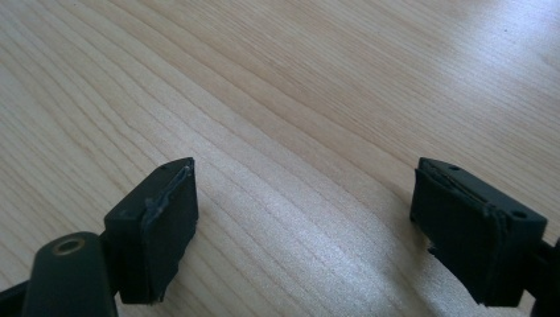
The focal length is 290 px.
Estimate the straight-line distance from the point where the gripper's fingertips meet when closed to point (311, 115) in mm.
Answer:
30

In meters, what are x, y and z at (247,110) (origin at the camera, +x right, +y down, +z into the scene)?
(-0.014, -0.022, 0.126)

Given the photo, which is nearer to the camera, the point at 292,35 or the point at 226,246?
the point at 226,246

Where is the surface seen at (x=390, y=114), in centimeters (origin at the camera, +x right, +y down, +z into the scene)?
(4.9, -2.0, 12.5)

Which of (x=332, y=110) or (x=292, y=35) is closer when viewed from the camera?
(x=332, y=110)

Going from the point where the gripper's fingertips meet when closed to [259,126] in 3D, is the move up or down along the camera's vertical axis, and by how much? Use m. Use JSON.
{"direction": "up", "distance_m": 0.022}

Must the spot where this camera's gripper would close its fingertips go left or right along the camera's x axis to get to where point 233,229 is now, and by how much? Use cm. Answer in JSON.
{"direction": "left", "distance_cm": 2.5}

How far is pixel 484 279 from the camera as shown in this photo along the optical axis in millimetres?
62

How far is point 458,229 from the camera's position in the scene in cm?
7.0

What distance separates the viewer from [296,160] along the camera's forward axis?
11.4 cm

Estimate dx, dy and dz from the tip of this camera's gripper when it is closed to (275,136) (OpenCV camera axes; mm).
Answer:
(-10, -18, 7)

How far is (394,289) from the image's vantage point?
9.1cm

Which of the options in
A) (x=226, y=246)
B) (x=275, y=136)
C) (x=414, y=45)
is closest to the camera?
(x=226, y=246)

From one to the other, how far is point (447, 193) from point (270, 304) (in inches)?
2.41

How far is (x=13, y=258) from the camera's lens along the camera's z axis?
9.7 centimetres

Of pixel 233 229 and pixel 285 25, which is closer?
pixel 233 229

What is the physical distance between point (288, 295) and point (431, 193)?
0.174 ft

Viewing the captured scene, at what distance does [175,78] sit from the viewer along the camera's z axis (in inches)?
5.35

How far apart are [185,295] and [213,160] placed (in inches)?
1.93

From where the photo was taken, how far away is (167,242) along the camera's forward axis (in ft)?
0.216

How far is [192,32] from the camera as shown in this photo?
15.1 cm

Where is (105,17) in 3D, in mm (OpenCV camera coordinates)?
(-97, -79, 158)

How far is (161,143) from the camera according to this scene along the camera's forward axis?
0.389ft

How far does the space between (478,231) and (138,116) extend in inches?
5.04

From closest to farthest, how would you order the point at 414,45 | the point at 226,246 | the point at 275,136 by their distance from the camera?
the point at 226,246, the point at 275,136, the point at 414,45

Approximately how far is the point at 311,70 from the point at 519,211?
0.332 ft

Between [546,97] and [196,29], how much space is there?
17.2cm
